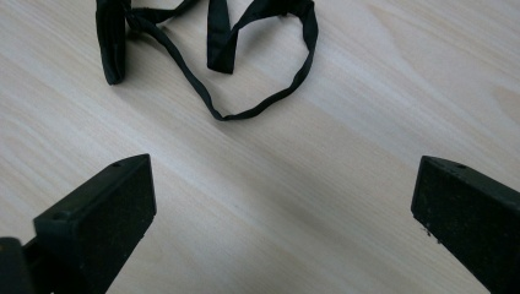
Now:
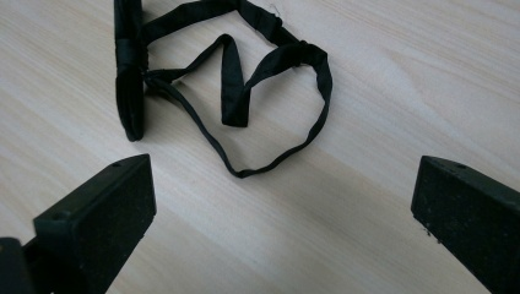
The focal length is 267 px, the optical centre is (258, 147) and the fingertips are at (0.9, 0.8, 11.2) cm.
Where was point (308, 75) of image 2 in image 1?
[294, 26]
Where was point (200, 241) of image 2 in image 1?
[182, 187]
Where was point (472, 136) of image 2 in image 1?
[443, 90]
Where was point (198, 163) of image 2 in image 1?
[180, 109]
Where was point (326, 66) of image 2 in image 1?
[313, 15]
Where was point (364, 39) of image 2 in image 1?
out of view
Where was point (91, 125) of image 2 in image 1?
[65, 68]
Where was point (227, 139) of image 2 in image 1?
[211, 85]
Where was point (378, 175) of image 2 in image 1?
[357, 124]
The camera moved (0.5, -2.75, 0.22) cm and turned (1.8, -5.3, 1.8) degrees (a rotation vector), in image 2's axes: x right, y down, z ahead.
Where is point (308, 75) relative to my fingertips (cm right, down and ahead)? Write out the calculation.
Same point in image 1: (294, 26)
Lens distortion: small
With the camera's turn undone = (294, 26) rotated by (-1.8, 5.3, -1.8) degrees = (315, 33)
Disparity in y = 33 − 75 = -42 px
Pixels from centre = 33 − 147 = -114 px
Depth = (focal length × move down − pixels from centre × move ahead) ÷ disparity = (267 × (-2.75) − (-114) × 0.22) ÷ (-42) = (-734.25 − (-25.08)) ÷ (-42) = -709.17 ÷ (-42) = 16.9 cm
Right of the camera = (x − centre x) × depth ÷ focal length = (308 − 258) × 16.9 ÷ 267 = 3.2 cm
Down from the camera = (y − centre y) × depth ÷ focal length = (75 − 147) × 16.9 ÷ 267 = -4.6 cm
Offset = (right, down, depth) − fingertips = (3.2, -4.6, 16.9) − (0.9, 0.8, 11.2) = (2.3, -5.4, 5.7) cm
If I closed now, would that point be between the fingertips? no
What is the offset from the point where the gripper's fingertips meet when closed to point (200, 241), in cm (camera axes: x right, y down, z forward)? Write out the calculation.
Same point in image 1: (182, 187)
Lens distortion: small
With the camera's turn undone = (182, 187) rotated by (-1.8, 5.3, -1.8) degrees = (209, 197)
Disparity in y = 197 − 241 = -44 px
Pixels from centre = 197 − 147 = 50 px
Depth = (focal length × move down − pixels from centre × move ahead) ÷ disparity = (267 × (-2.75) − 50 × 0.22) ÷ (-44) = (-734.25 − 11) ÷ (-44) = -745.25 ÷ (-44) = 16.9 cm
Right of the camera = (x − centre x) × depth ÷ focal length = (200 − 258) × 16.9 ÷ 267 = -3.7 cm
Down from the camera = (y − centre y) × depth ÷ focal length = (241 − 147) × 16.9 ÷ 267 = 5.9 cm
Offset = (right, down, depth) − fingertips = (-3.7, 5.9, 16.9) − (0.9, 0.8, 11.2) = (-4.6, 5.1, 5.7) cm
If I closed now, would that point be between the fingertips? no
